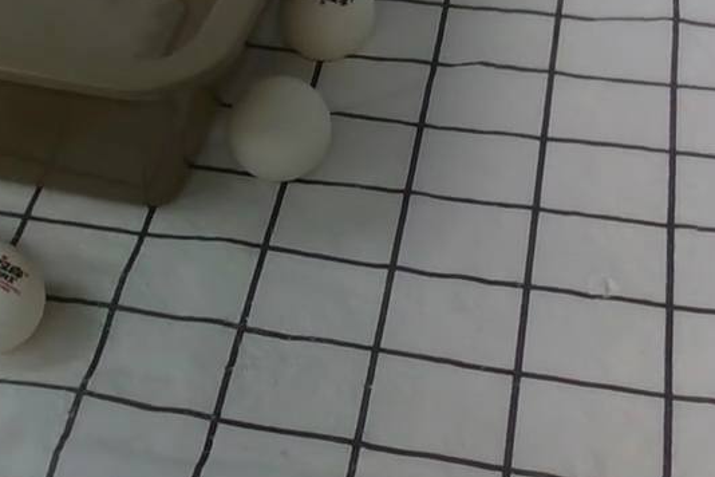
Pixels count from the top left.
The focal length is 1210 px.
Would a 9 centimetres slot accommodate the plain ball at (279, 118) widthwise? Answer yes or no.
yes

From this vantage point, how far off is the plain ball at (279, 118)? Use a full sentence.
The plain ball at (279, 118) lies at roughly 45.8 centimetres from the camera.

